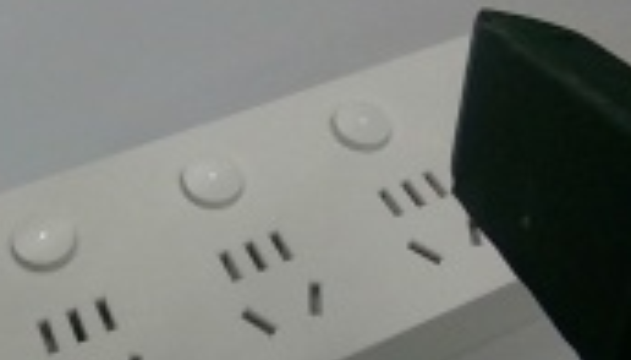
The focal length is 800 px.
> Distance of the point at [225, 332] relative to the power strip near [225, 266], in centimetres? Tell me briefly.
approx 1.6 cm
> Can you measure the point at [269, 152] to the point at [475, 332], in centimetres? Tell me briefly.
Around 6.4 cm, point to point.
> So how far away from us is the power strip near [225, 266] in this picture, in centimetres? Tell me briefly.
About 18.0 cm from the camera.
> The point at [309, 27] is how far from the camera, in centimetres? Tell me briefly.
Looks like 27.4 cm.
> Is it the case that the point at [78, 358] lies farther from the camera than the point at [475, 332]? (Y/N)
N
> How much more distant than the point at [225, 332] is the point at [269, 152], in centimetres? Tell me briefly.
Close to 3.0 cm.
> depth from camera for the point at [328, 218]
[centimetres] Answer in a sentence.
The point at [328, 218] sits about 19.2 cm away.
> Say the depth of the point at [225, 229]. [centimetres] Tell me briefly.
Looks like 18.5 cm.
